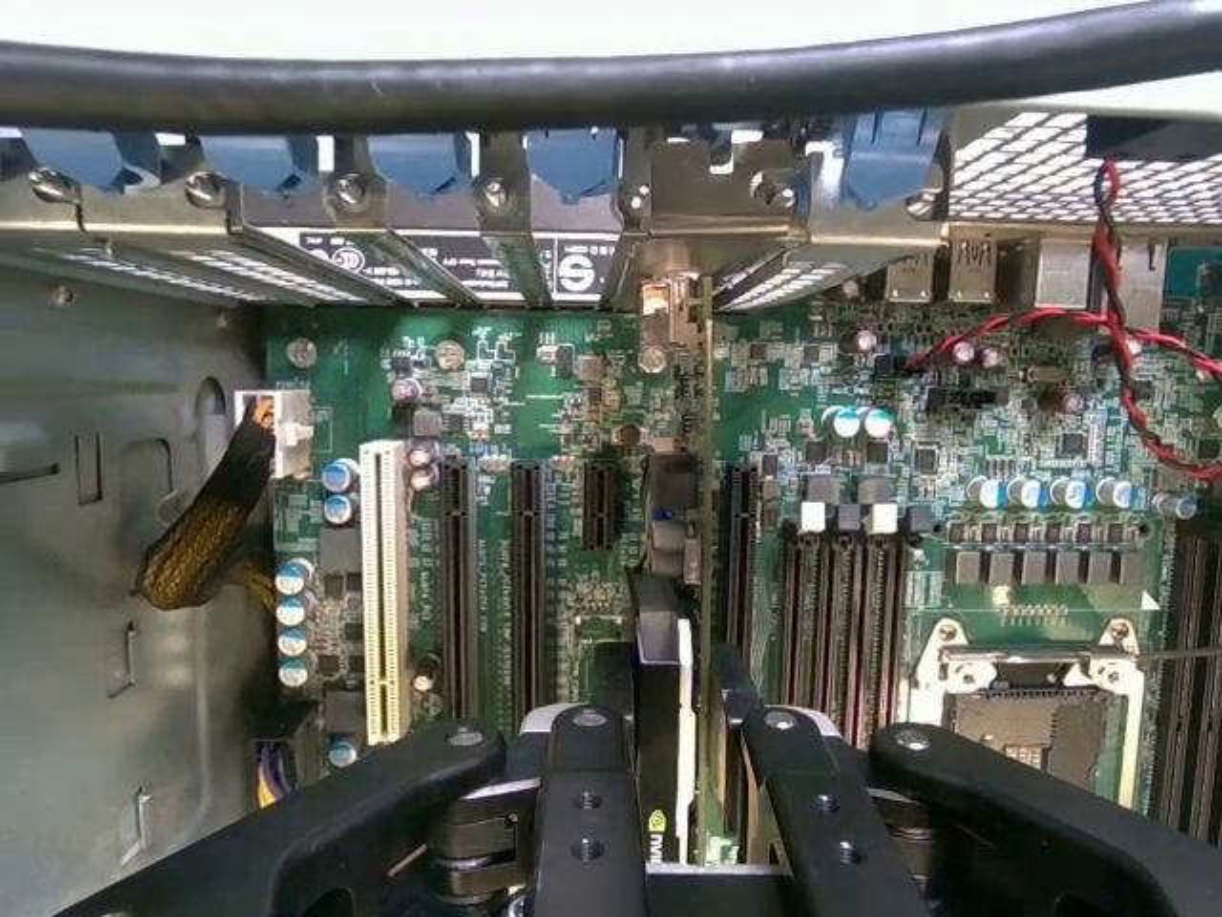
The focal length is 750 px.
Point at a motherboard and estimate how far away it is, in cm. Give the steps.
Location: (936, 543)
Opposite edges: (274, 511), (1174, 555)
Size in the image = sqrt((1174 - 274)^2 + (555 - 511)^2) = 901 px
Real size ≈ 27.5 cm
Distance from the camera = focal length * real size / size in the image = 750 * 27.5 / 901 = 22.9 cm
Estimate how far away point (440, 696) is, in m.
0.223
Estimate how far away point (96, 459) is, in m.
0.152
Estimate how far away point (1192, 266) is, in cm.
21.5
